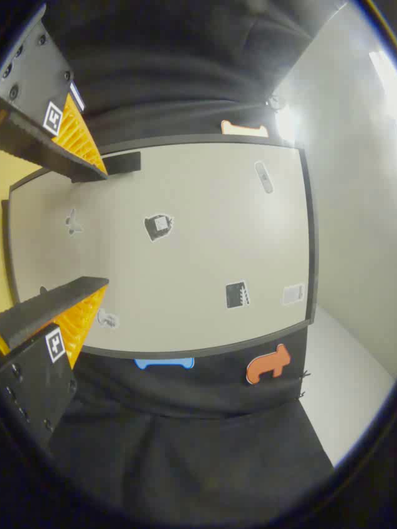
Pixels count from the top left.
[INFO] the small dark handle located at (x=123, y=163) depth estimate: 26.7 centimetres
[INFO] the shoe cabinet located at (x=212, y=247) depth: 33.1 centimetres
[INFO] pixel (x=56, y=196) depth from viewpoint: 26.9 centimetres
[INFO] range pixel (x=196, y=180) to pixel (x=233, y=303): 22.5 centimetres
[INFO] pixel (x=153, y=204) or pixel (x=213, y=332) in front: pixel (x=153, y=204)
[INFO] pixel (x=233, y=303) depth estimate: 35.4 centimetres
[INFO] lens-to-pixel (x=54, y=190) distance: 26.6 centimetres
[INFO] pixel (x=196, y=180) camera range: 30.9 centimetres
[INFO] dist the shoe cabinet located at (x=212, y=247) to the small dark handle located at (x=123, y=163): 21.5 centimetres
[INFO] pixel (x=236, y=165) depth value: 31.7 centimetres
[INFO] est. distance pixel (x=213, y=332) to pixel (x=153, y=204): 25.2 centimetres
